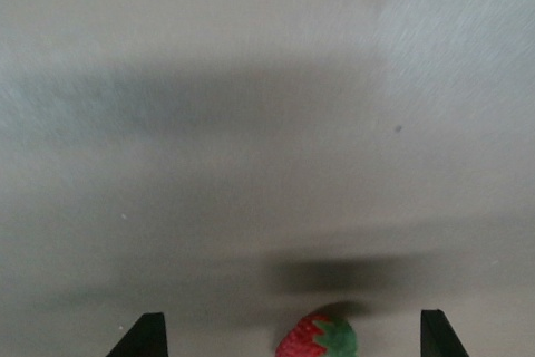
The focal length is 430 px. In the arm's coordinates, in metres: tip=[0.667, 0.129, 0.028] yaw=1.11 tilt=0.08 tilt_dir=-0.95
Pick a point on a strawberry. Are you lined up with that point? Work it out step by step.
Strawberry: pixel (315, 354)
Where the gripper would land: (300, 281)
Gap right in the picture ≈ 0.007 m
Gap up in the picture ≈ -0.022 m
Picture right, in the arm's axes = (cos(yaw), sin(yaw)) = (cos(1.11), sin(1.11)) = (0.445, 0.896)
Picture up, in the arm's axes = (-sin(yaw), cos(yaw)) = (-0.896, 0.445)
Move = gap right × picture right + gap up × picture up = 0.007 × (0.445, 0.896) + (-0.022) × (-0.896, 0.445) = (0.023, -0.004) m
Goal = tip + move = (0.667, 0.129) + (0.023, -0.004) = (0.690, 0.125) m
Distance to move = √(0.023² + (-0.004)²) = 0.023 m
Lined up (within 0.02 m)? 0.023 ≥ 0.02, so no
